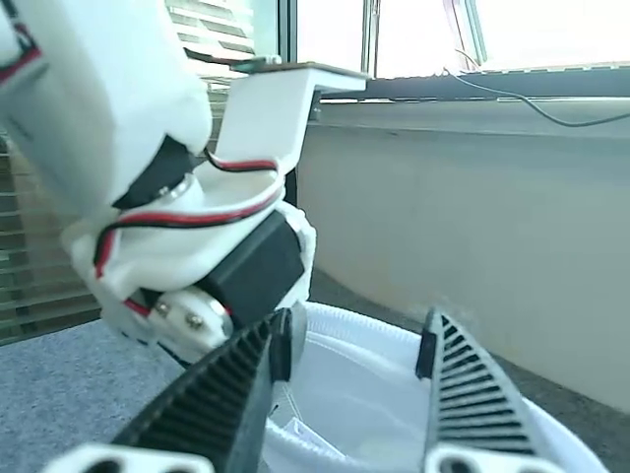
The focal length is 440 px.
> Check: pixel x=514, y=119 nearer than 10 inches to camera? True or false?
False
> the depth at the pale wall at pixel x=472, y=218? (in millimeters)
475 millimeters
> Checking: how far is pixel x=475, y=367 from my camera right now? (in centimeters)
9.9 centimeters
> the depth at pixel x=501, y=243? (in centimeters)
45.5 centimeters
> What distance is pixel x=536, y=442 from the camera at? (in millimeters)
78 millimeters
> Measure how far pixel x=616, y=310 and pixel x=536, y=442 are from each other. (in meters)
0.372 meters
